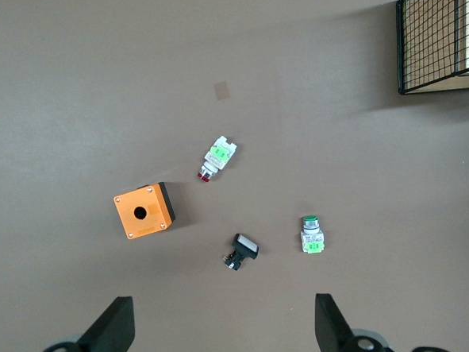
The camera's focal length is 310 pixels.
Where in the image do you see a green-capped switch, and how far from the camera (in centimetres)? Answer in JSON. Answer: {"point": [311, 235], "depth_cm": 54.7}
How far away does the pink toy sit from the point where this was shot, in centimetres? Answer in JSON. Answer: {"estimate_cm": null}
Can you see a small black switch? Answer in JSON. Answer: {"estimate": true}
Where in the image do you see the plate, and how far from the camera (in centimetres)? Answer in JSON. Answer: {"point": null, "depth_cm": null}
Fingertips: closer than 53 centimeters to the red button at x=217, y=157? Answer in JSON. Answer: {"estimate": true}
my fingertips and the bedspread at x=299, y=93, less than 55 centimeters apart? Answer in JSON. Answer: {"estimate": null}
